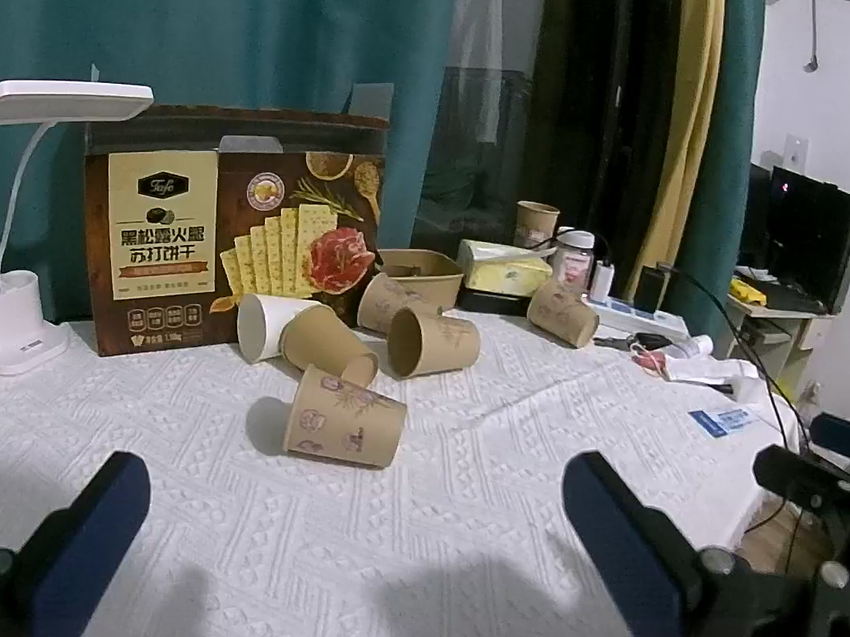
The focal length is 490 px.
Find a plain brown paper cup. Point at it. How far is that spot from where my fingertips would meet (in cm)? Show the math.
Where the fingertips would meet: pixel (352, 442), depth: about 13.1 cm
Plain brown paper cup: pixel (423, 343), depth: about 48.2 cm
Ahead = object depth - fingertip depth = 48.2 - 13.1 = 35.1 cm
Right of the fingertips: about 7.0 cm
Down from the fingertips: about -0.5 cm
Straight-line distance = sqrt(ahead^2 + right^2 + down^2) = sqrt(35.1^2 + 7.0^2 + (-0.5)^2) = 35.8 cm
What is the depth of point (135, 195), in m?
0.432
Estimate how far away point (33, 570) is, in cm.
6.3
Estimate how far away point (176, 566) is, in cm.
26.5
